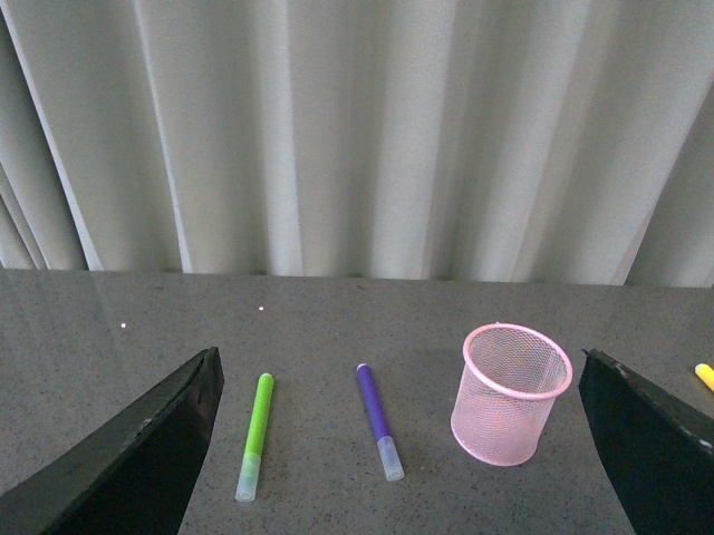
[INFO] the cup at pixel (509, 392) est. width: 7.5 cm.
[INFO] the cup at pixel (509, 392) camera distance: 34.2 cm.
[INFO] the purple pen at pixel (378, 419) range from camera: 42.1 cm.
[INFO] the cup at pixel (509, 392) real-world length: 12.4 cm.
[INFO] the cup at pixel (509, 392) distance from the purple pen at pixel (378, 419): 13.3 cm.
